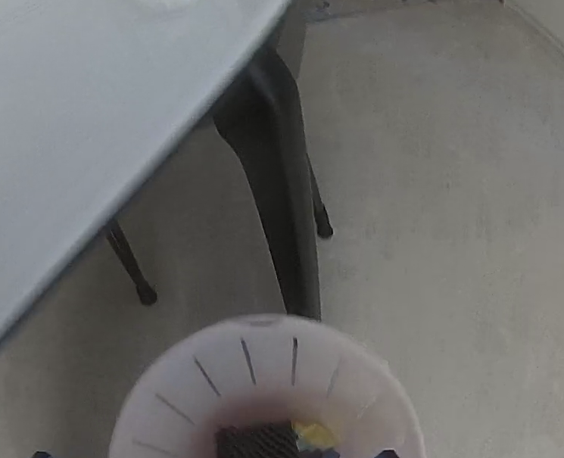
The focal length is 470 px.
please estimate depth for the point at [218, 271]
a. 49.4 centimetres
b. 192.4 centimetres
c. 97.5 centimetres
c. 97.5 centimetres

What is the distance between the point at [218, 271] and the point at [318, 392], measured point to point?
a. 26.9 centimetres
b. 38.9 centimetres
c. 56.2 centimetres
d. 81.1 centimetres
c. 56.2 centimetres

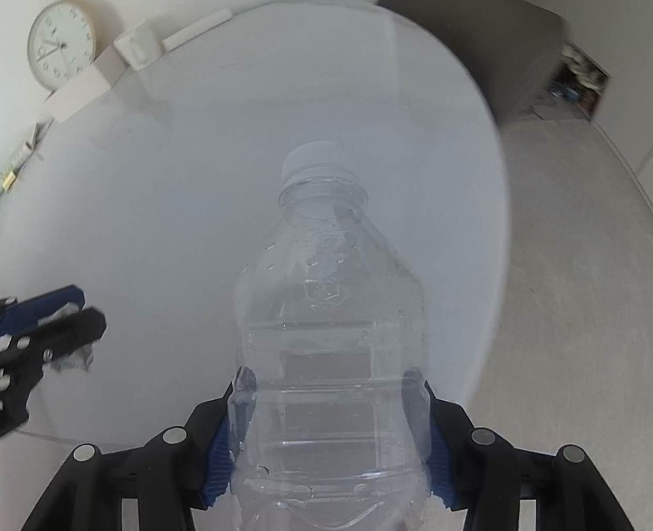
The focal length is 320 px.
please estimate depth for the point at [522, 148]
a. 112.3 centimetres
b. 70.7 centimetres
a. 112.3 centimetres

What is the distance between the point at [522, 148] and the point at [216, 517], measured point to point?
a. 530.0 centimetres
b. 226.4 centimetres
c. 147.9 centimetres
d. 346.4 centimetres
c. 147.9 centimetres

